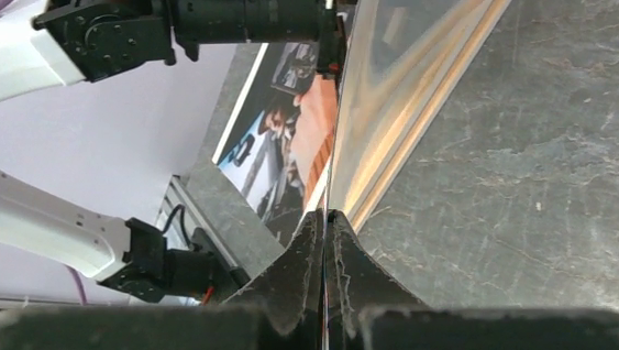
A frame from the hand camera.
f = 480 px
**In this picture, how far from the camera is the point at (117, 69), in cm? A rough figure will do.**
Approximately 36 centimeters.

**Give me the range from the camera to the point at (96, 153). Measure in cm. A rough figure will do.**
About 86 centimeters.

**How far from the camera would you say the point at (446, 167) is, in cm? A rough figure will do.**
38 centimeters from the camera.

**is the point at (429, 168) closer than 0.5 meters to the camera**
Yes

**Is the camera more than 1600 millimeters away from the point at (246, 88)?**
No

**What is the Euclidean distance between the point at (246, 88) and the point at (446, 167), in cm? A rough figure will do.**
I get 43 centimeters.

